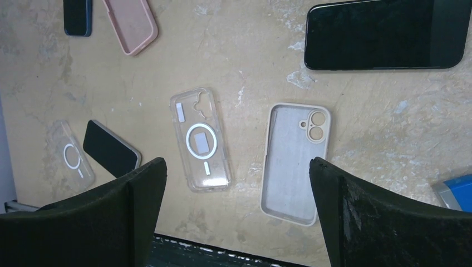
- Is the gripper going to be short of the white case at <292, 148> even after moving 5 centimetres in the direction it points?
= Yes.
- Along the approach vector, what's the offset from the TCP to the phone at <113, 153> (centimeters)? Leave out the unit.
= 17.1
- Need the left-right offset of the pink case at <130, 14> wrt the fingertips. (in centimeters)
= 17.8 left
